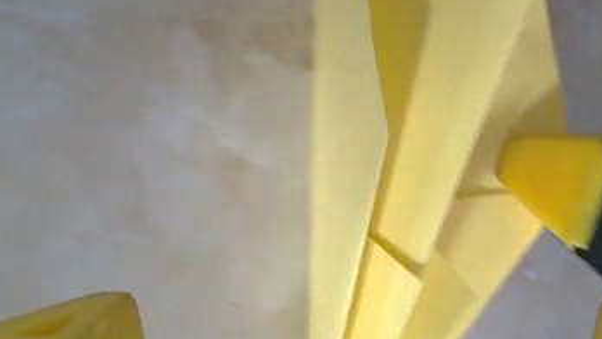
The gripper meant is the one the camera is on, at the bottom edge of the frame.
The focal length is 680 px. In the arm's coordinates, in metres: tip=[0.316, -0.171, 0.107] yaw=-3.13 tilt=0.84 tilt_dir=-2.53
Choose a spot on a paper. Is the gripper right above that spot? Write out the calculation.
Paper: pixel (436, 68)
Going straight down, the gripper lands at: (106, 219)
Gap right in the image ≈ 0.065 m
Gap up in the image ≈ 0.036 m
Image right, in the arm's axes = (cos(yaw), sin(yaw)) = (cos(-3.13), sin(-3.13)) = (-1.000, -0.012)
Image up, in the arm's axes = (-sin(yaw), cos(yaw)) = (0.012, -1.000)
Move = gap right × image right + gap up × image up = 0.065 × (-1.000, -0.012) + 0.036 × (0.012, -1.000) = (-0.065, -0.037) m
New position = tip + move = (0.316, -0.171) + (-0.065, -0.037) = (0.251, -0.208) m
Length of the move = √((-0.065)² + (-0.037)²) = 0.075 m
Lined up (within 0.02 m)? 0.075 ≥ 0.02, so no
